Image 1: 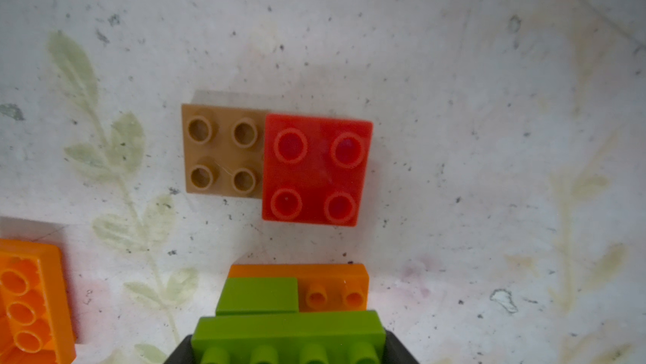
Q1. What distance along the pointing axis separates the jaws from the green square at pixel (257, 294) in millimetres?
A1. 13

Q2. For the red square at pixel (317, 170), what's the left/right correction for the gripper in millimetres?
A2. 9 to the right

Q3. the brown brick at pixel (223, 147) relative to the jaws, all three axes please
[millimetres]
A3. 24 to the left, 62 up, 30 forward

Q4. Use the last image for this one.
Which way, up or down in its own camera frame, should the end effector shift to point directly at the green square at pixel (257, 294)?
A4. up

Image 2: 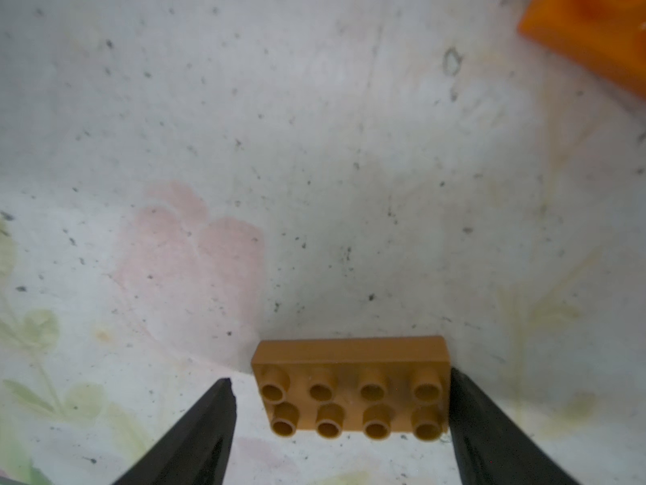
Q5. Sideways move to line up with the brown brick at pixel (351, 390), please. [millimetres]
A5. 4 to the right

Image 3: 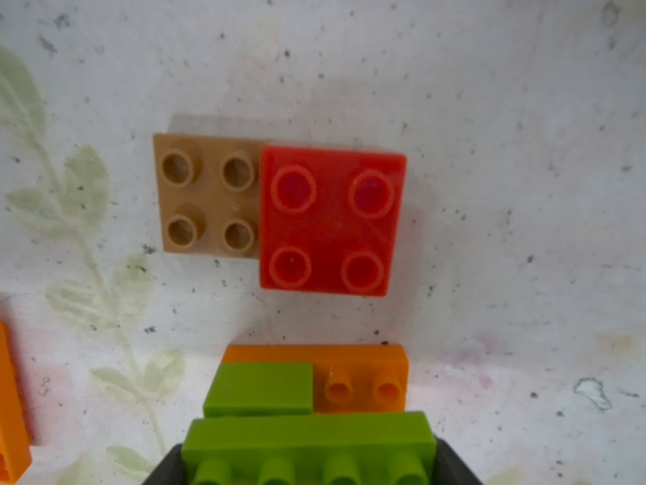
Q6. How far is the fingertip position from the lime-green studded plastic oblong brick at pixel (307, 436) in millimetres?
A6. 14

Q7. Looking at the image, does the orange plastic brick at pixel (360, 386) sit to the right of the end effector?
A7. Yes.

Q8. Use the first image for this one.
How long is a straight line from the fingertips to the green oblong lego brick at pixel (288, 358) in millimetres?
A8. 11

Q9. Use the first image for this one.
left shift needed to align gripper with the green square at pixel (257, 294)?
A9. Yes.

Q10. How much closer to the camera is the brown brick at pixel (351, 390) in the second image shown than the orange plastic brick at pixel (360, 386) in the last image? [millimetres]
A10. 24

